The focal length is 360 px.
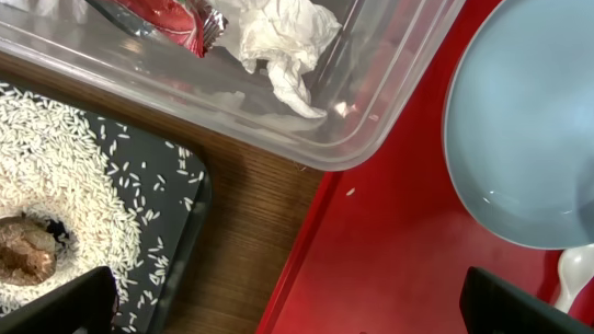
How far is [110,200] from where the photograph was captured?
0.743ft

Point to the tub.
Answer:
[215, 115]

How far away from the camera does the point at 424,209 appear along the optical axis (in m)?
0.251

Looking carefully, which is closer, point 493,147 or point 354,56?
point 354,56

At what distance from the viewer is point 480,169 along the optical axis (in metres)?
0.243

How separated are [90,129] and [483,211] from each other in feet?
0.856

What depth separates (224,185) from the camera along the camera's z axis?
0.774 ft

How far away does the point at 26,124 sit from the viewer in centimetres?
20.9

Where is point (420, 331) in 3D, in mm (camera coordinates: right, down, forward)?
(97, 129, 281)

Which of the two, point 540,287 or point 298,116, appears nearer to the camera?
point 298,116

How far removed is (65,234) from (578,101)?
0.350m

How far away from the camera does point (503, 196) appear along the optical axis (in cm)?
25.1

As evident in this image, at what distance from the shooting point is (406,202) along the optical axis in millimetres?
248

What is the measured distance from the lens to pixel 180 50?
0.203 m

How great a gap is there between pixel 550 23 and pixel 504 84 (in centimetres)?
4.5

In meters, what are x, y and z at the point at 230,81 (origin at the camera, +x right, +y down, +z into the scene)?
(-0.039, -0.051, 0.210)

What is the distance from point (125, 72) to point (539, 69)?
0.258 metres
